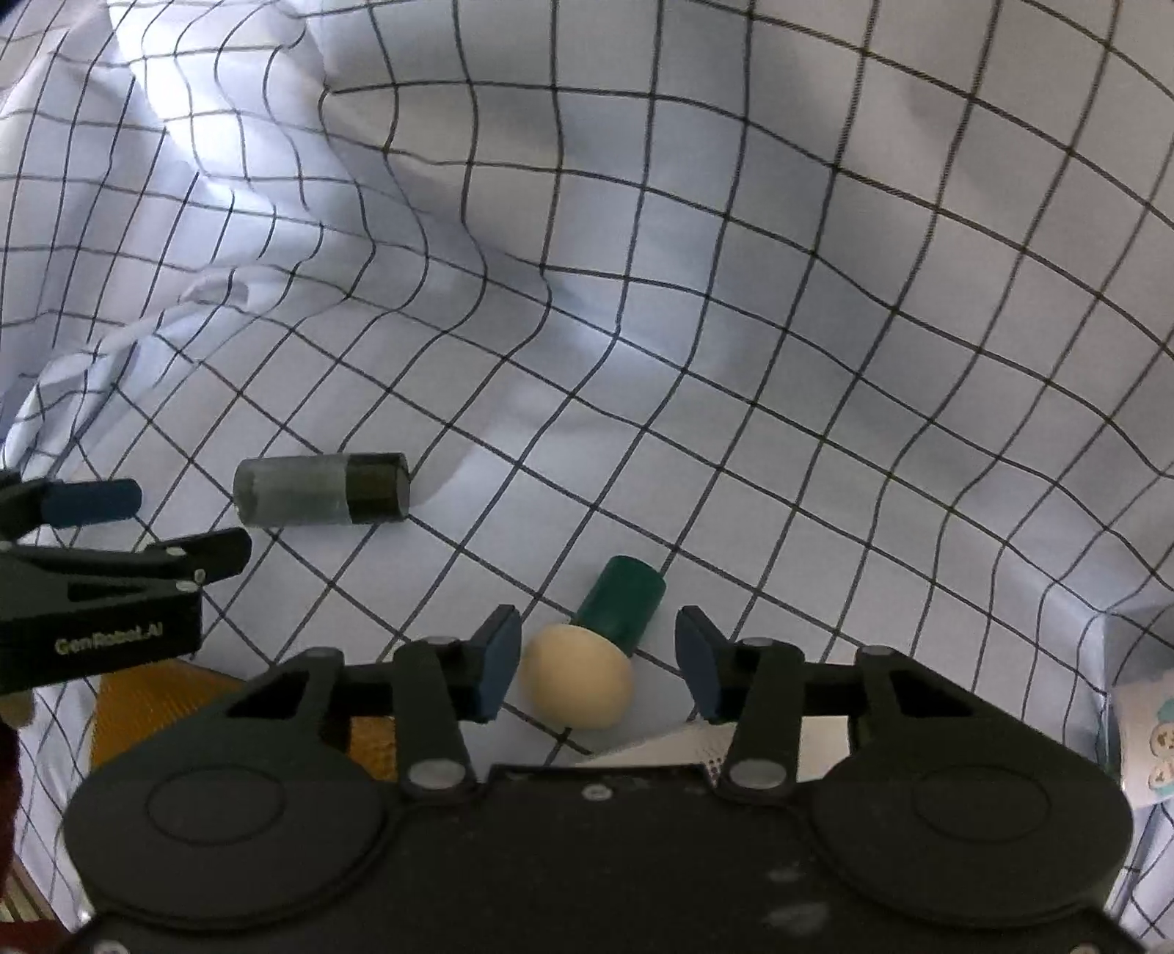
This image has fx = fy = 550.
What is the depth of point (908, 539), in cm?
19.5
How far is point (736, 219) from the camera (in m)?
0.146
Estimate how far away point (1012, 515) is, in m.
0.163
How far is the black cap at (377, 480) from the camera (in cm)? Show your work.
True size ≈ 2.3 cm
Edges: (377, 453), (377, 522)
Apparent size = 522 − 453 = 69 px
Depth = focal length × true size ÷ apparent size = 550 × 2.3 ÷ 69 = 18.3 cm
